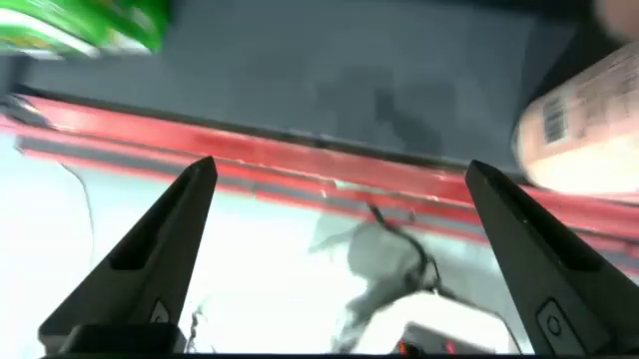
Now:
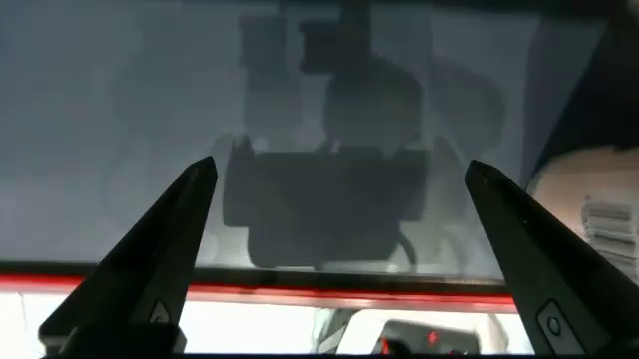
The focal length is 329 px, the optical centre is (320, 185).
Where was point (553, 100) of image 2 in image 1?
[545, 68]
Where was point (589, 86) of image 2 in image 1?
[569, 63]
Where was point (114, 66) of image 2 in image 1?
[292, 21]
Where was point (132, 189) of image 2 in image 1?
[290, 87]
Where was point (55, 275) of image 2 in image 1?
[239, 128]
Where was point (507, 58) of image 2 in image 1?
[519, 41]
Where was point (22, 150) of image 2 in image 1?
[235, 59]
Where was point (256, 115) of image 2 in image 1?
[366, 56]
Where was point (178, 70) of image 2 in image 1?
[326, 27]
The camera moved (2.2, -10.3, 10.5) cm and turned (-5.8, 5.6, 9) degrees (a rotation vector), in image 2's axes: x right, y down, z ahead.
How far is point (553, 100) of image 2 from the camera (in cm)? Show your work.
Same point in image 1: (545, 68)
Lens distortion: small
Without the rotation = (545, 68) rotated by (5.8, -5.6, -9) degrees = (487, 6)
Disparity in y = 6 - 100 = -94 px
Pixels from centre = 6 - 185 = -179 px
Depth = (focal length * move down - pixels from centre * move ahead) / disparity = (329 * (-10.3) - (-179) * 10.5) / (-94) = (-3388.7 - (-1879.5)) / (-94) = -1509.2 / (-94) = 16.1 cm
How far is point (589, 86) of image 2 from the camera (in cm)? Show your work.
Same point in image 1: (569, 63)
Lens distortion: small
Without the rotation = (569, 63) rotated by (5.8, -5.6, -9) degrees = (509, -2)
Disparity in y = -2 - 86 = -88 px
Pixels from centre = -2 - 185 = -187 px
Depth = (focal length * move down - pixels from centre * move ahead) / disparity = (329 * (-10.3) - (-187) * 10.5) / (-88) = (-3388.7 - (-1963.5)) / (-88) = -1425.2 / (-88) = 16.2 cm
